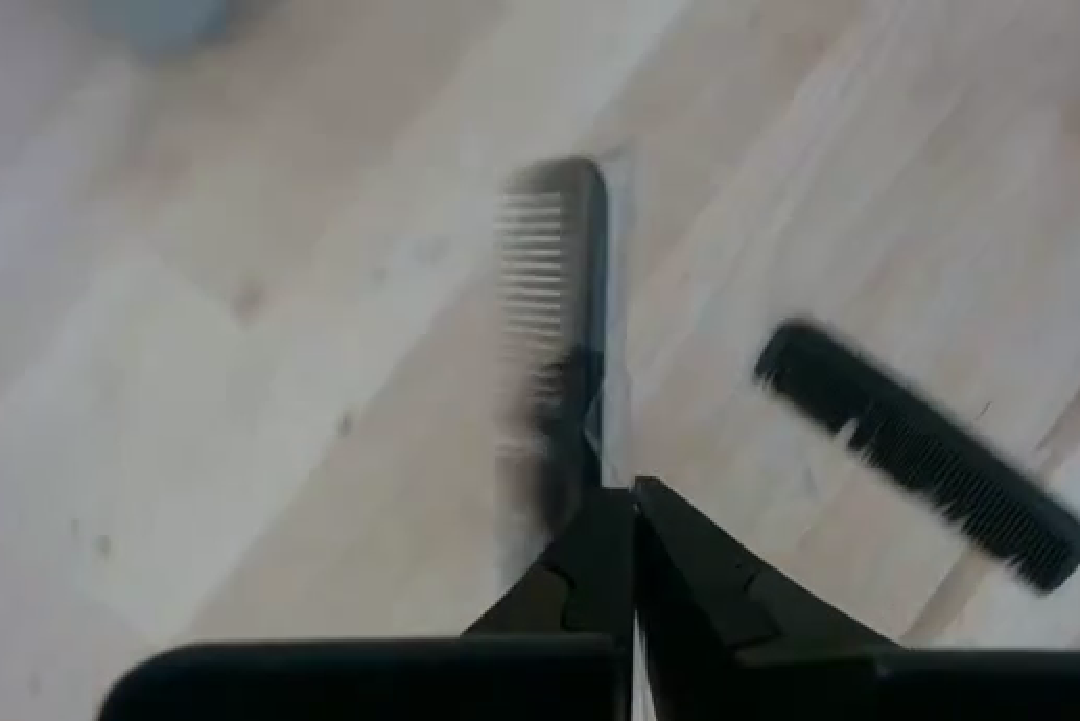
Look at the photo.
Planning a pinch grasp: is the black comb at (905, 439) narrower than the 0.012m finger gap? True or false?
false

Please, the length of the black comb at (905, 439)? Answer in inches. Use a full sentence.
The length of the black comb at (905, 439) is about 5.1in.

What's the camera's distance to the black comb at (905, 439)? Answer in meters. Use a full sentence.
The z-distance from the camera to the black comb at (905, 439) is 0.225m.

